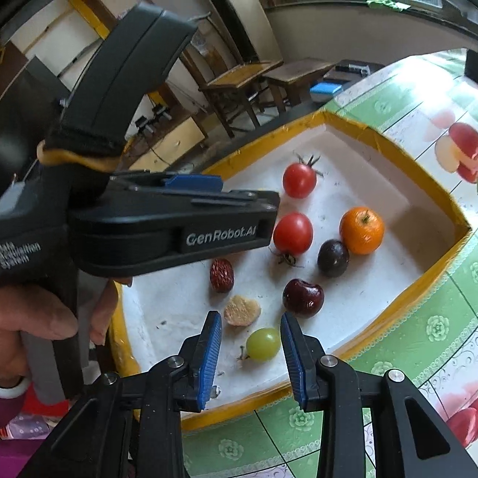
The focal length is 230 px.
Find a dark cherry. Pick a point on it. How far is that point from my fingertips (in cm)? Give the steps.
Where the fingertips would meet: pixel (249, 323), depth ≈ 12.9 cm
Dark cherry: pixel (303, 299), depth ≈ 15.0 cm
Forward = object depth - fingertip depth = 15.0 - 12.9 = 2.1 cm
Right of the fingertips ≈ 3.7 cm
Down from the fingertips ≈ -1.0 cm
Straight-line distance = sqrt(forward^2 + right^2 + down^2) = sqrt(2.1^2 + 3.7^2 + (-1.0)^2) = 4.4 cm
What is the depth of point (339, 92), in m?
0.226
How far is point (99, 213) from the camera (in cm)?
5.4
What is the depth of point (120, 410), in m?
0.057
